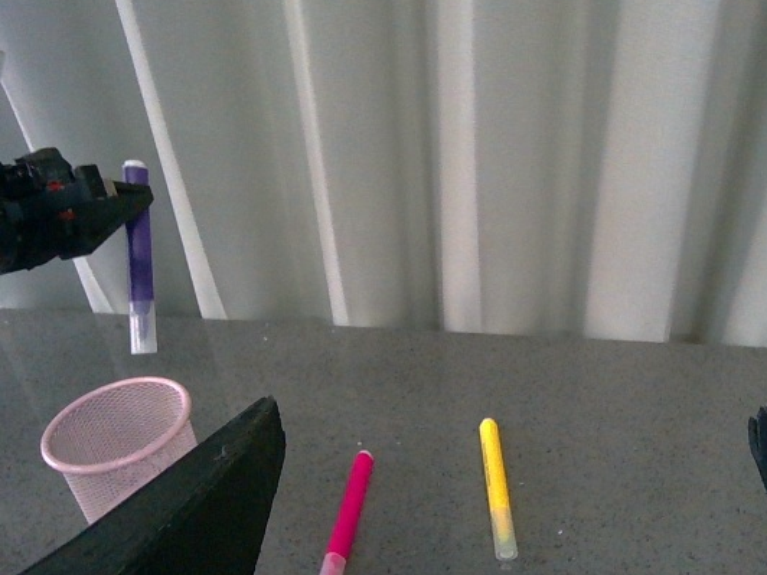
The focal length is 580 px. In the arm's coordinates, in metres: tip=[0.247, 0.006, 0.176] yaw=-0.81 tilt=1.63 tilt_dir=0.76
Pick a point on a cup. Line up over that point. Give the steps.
Cup: pixel (123, 433)
Spot straight below the gripper: below the picture
Offset right in the picture ≈ -0.251 m
Offset up in the picture ≈ 0.228 m
Picture right, in the arm's axes = (cos(yaw), sin(yaw)) = (cos(-0.81), sin(-0.81)) = (0.689, -0.724)
Picture up, in the arm's axes = (-sin(yaw), cos(yaw)) = (0.724, 0.689)
Move = offset right × picture right + offset up × picture up = -0.251 × (0.689, -0.724) + 0.228 × (0.724, 0.689) = (-0.008, 0.339) m
Goal = tip + move = (0.247, 0.006) + (-0.008, 0.339) = (0.239, 0.345) m
Length of the move = √((-0.008)² + 0.339²) = 0.339 m
Lined up before moving (within 0.02 m)? 0.339 ≥ 0.02, so no
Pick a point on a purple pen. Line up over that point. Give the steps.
Purple pen: pixel (142, 317)
Spot straight below the gripper: below the picture
Offset right in the picture ≈ -0.239 m
Offset up in the picture ≈ 0.269 m
Picture right, in the arm's axes = (cos(yaw), sin(yaw)) = (cos(-0.81), sin(-0.81)) = (0.689, -0.724)
Picture up, in the arm's axes = (-sin(yaw), cos(yaw)) = (0.724, 0.689)
Move = offset right × picture right + offset up × picture up = -0.239 × (0.689, -0.724) + 0.269 × (0.724, 0.689) = (0.030, 0.358) m
Goal = tip + move = (0.247, 0.006) + (0.030, 0.358) = (0.277, 0.364) m
Length of the move = √(0.030² + 0.358²) = 0.359 m
Lined up before moving (within 0.02 m)? 0.359 ≥ 0.02, so no
